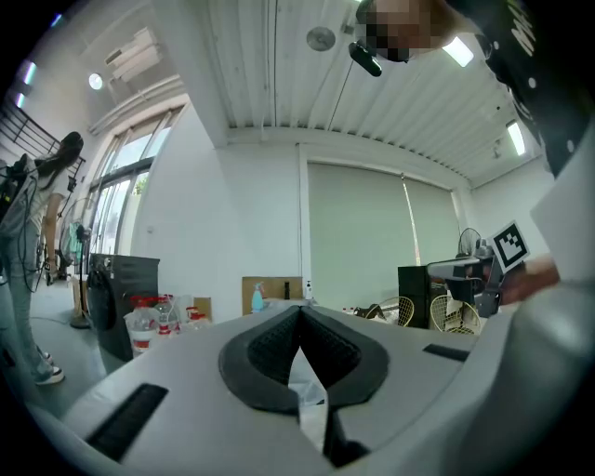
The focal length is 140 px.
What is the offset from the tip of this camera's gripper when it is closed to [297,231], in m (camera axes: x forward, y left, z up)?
(1.405, 0.006, 0.105)

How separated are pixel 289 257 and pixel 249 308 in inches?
25.94

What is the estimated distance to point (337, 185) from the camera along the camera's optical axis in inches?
73.22

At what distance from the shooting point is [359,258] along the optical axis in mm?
1662

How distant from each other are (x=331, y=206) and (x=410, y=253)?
1410 mm

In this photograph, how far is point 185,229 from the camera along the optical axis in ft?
4.55

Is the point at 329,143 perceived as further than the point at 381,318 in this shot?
Yes

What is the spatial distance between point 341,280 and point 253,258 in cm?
104.1

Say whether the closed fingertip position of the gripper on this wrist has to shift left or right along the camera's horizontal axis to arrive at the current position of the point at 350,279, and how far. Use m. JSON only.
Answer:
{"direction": "right", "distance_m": 0.625}

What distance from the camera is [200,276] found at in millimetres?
1308

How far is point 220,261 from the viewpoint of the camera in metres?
1.36

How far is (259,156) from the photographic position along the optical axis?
165.8 centimetres

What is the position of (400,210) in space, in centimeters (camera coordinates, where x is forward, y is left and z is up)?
(189.4, -160.3, 39.6)

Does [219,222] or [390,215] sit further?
[390,215]

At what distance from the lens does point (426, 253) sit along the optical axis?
5.887ft

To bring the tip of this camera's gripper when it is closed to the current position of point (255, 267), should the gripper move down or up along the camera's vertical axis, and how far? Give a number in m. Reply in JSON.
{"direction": "down", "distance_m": 0.272}

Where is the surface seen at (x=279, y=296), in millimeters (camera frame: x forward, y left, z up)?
(1327, 183, -603)

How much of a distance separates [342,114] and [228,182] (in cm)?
170.6

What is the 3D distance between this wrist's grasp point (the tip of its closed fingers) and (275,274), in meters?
1.35

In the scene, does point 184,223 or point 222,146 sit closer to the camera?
point 184,223

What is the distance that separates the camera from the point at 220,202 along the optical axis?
148.9 centimetres

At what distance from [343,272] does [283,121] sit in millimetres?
2138

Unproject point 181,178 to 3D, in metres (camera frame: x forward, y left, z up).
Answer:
(1.502, 1.571, 0.785)

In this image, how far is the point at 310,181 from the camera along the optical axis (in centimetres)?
183.3

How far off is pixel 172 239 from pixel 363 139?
2.96 metres
